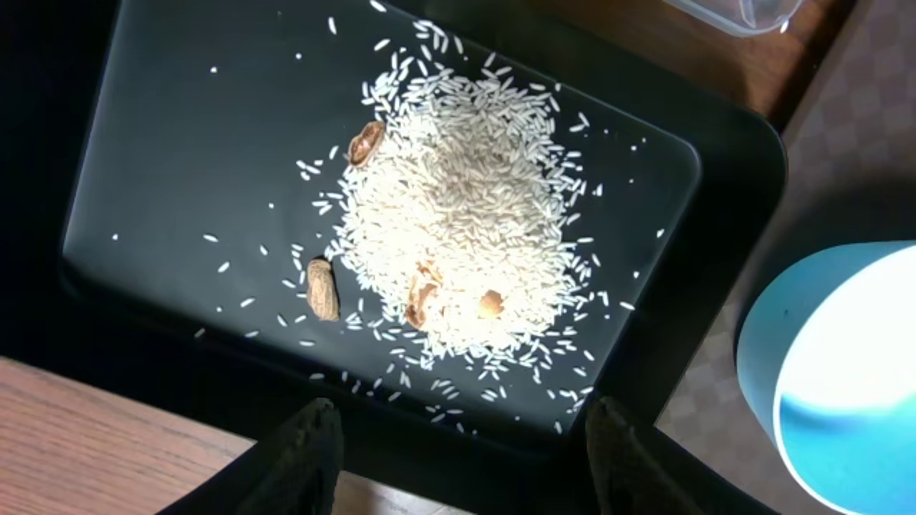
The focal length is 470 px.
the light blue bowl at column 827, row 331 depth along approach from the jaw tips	11.1 cm.
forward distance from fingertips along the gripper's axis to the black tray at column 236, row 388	8.3 cm.
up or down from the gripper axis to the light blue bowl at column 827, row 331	Down.
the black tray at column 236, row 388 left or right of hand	Left.
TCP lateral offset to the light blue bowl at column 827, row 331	Right by 17.5 cm.
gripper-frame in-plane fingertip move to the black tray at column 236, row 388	Left by 9.6 cm, down by 6.6 cm.
